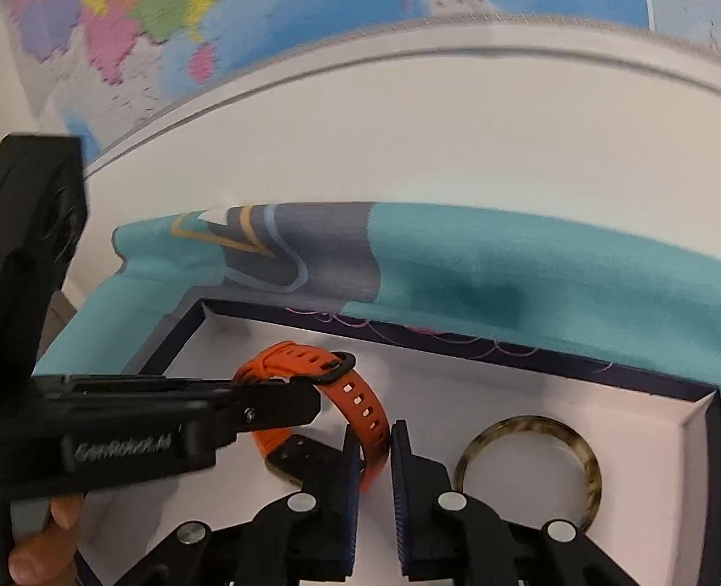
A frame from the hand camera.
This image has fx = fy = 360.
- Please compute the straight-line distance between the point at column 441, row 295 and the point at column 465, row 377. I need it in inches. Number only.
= 3.0
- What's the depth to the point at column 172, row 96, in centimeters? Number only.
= 24.3
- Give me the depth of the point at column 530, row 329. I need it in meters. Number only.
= 0.197
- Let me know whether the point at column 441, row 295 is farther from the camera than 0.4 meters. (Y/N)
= N
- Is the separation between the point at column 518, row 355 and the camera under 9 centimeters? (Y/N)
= N
